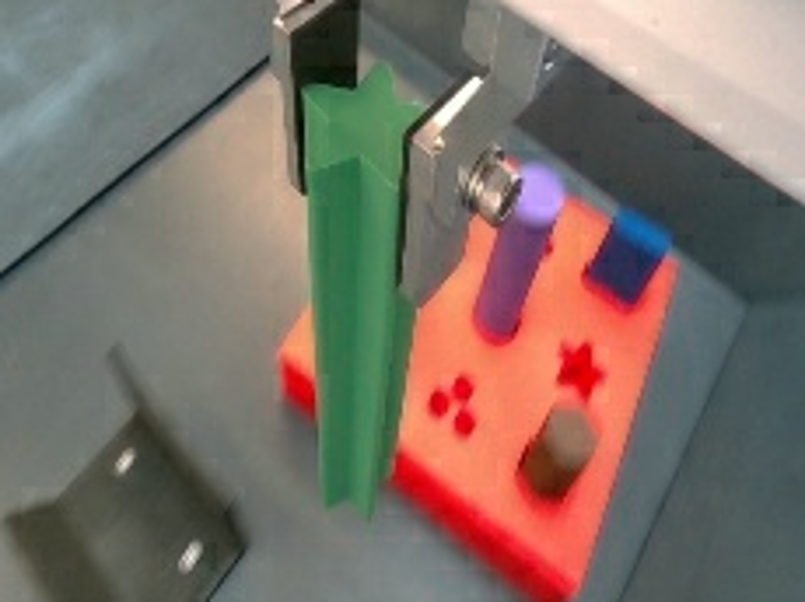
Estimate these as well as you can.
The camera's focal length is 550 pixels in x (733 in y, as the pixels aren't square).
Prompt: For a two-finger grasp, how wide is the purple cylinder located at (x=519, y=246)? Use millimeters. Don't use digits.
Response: thirty millimetres

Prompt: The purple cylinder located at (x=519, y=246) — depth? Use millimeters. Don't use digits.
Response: three hundred forty-two millimetres

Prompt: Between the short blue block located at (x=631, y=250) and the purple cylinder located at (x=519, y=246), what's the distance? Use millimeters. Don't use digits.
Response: one hundred nine millimetres

